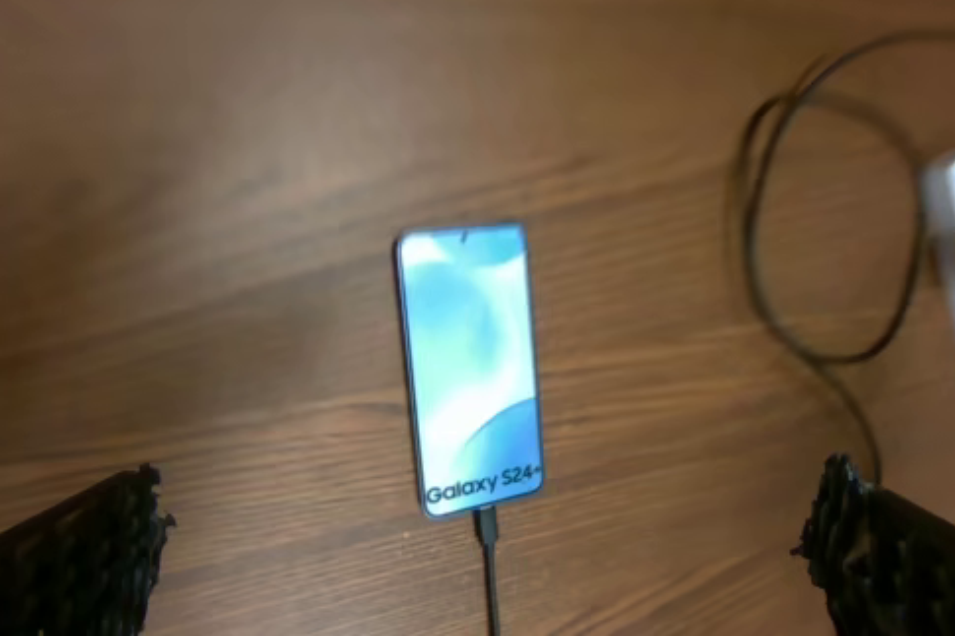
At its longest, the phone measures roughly 16cm.
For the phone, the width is 7cm.
